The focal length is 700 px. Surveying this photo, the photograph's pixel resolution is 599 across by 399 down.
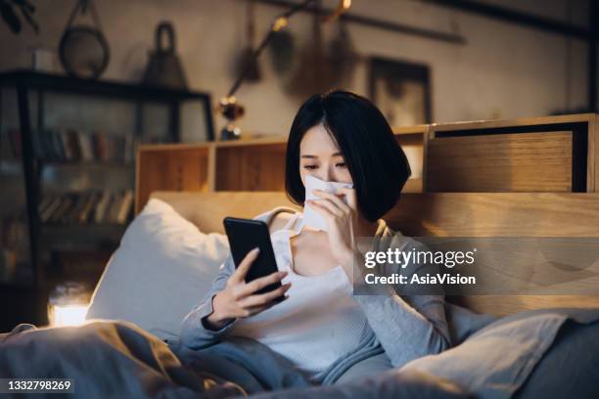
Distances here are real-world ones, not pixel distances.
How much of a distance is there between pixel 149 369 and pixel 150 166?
1.94m

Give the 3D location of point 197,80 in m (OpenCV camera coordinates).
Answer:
(-0.63, -0.74, 4.31)

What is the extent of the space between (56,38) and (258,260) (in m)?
2.99

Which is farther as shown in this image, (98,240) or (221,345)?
(98,240)

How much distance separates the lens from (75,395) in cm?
105

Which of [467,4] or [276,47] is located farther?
[467,4]

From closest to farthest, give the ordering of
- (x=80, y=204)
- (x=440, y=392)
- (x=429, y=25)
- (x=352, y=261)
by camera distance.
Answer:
(x=440, y=392), (x=352, y=261), (x=80, y=204), (x=429, y=25)

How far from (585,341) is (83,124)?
3229 millimetres

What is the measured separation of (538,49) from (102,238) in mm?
4232

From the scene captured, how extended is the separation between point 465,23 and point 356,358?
15.4 feet

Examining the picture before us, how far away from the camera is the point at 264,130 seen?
4.60m

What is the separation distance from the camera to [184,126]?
13.7 feet

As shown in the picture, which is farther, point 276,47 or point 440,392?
point 276,47

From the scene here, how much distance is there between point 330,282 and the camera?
140cm

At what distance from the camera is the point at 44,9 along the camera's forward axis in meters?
3.74

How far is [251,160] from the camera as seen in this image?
2.52 m

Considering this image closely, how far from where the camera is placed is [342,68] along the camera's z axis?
4859 mm

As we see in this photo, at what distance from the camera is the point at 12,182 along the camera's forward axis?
3.37m

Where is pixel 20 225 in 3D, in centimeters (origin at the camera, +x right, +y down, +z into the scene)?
(-131, 12, 328)

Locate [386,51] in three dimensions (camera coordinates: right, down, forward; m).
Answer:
(0.63, -1.08, 5.09)

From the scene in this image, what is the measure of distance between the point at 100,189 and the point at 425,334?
278 centimetres

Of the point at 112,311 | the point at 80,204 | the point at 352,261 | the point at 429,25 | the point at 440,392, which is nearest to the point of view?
the point at 440,392

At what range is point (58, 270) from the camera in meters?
3.36
